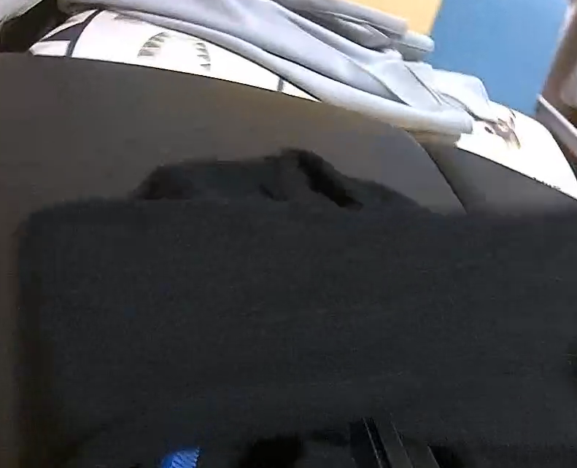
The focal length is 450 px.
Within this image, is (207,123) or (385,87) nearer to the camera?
(207,123)

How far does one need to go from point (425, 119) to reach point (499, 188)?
352 mm

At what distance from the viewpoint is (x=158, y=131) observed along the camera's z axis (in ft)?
0.91

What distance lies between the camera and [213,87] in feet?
1.17

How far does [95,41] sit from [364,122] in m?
0.45

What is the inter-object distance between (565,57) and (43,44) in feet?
4.74

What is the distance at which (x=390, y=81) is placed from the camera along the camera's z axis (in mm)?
761

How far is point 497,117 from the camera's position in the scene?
831mm

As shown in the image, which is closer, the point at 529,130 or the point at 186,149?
the point at 186,149

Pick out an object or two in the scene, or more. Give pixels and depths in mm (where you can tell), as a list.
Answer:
- black garment (313, 310)
- pale grey garment (313, 25): 750 mm

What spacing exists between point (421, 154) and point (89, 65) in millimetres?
295

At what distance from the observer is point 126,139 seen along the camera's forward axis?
0.26 metres

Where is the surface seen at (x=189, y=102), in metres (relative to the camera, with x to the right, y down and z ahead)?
(-0.073, -0.100, 0.321)

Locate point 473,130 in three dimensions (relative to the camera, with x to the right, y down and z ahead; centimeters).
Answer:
(32.9, -19.1, 74.0)

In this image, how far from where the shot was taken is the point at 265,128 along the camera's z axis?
32.1 centimetres

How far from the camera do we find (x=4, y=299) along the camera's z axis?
5.84 inches

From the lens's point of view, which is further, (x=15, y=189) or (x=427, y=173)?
(x=427, y=173)

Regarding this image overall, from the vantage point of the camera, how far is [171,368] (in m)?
0.12
